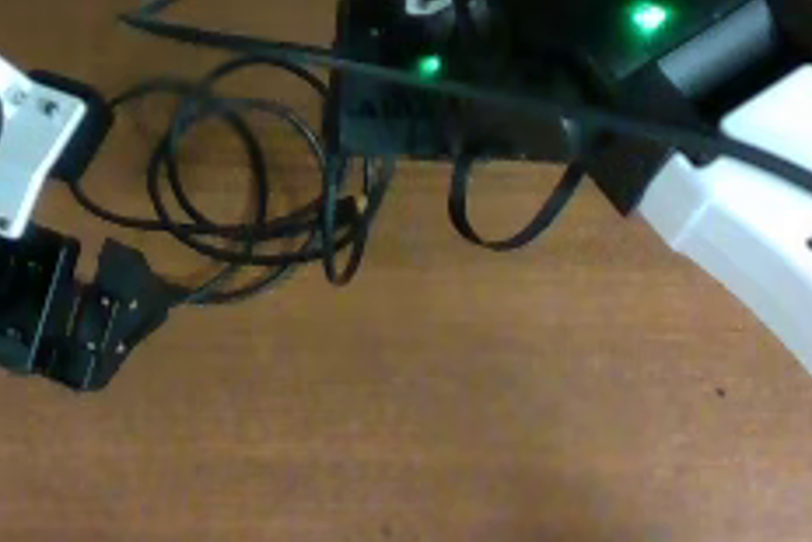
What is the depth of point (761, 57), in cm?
45.8
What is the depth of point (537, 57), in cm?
47.9
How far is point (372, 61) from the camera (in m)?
0.634
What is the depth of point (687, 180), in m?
0.454
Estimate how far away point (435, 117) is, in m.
0.610
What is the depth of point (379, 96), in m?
0.634
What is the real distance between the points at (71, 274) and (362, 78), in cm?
16.1
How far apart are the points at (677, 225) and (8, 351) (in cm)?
32.7
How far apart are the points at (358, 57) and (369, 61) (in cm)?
0.5
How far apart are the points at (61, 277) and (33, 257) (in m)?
0.017
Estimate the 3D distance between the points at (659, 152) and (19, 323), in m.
0.333
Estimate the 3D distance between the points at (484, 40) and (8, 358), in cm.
27.0
